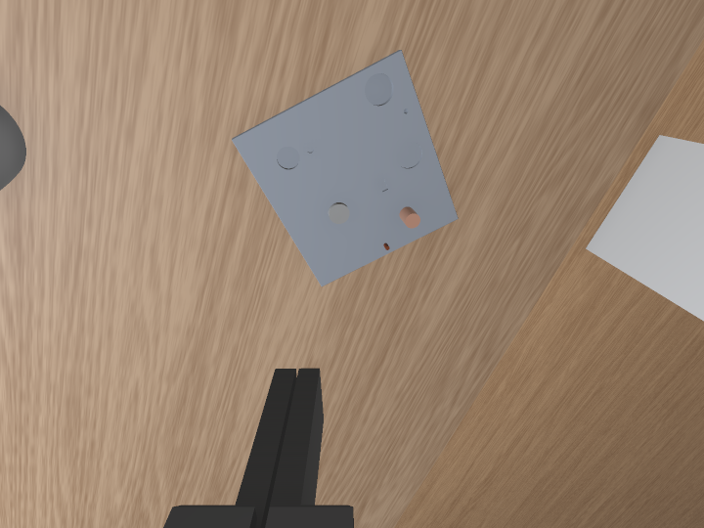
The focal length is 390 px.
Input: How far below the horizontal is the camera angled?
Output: 60°.
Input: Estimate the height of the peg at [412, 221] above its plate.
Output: 2.5 centimetres.
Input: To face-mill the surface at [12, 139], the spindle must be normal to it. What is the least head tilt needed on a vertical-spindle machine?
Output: 83°.
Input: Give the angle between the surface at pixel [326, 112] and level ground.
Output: 0°.
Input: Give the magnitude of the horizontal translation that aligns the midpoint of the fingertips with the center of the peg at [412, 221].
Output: 17.6 centimetres.
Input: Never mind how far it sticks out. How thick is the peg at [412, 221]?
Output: 2.0 centimetres.
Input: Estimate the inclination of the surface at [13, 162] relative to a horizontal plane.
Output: 84°.
